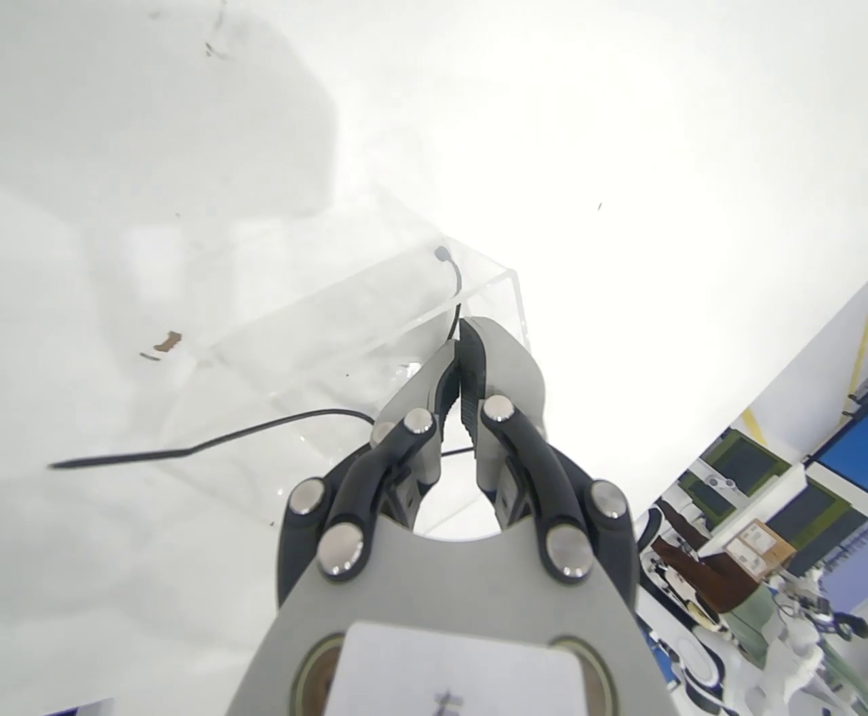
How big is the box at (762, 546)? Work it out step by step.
Real size ≈ 22.3 cm
Edges: (742, 567), (776, 533)
Size in pixels = √((776 − 742)² + (567 − 533)²) = 48 px
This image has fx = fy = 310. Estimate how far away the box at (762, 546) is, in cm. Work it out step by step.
Distance from the camera = focal length × real size ÷ size in pixels = 310 × 22.3 ÷ 48 = 144.0 cm
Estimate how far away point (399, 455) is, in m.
0.074
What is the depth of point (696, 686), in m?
1.473
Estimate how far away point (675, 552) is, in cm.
201.9
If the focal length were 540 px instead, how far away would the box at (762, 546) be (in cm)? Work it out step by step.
Distance from the camera = focal length × real size ÷ size in pixels = 540 × 22.3 ÷ 48 = 250.9 cm
